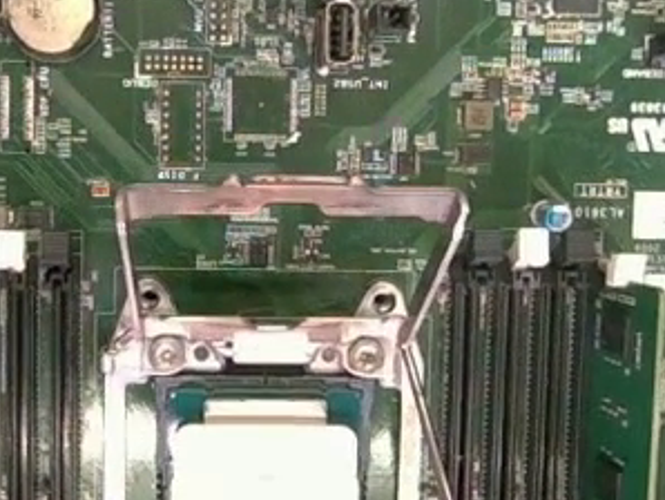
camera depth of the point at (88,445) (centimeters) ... 21
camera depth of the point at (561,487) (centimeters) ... 22
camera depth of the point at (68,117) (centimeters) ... 20
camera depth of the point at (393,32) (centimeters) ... 21
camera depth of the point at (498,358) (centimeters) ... 22
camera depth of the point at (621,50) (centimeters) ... 22
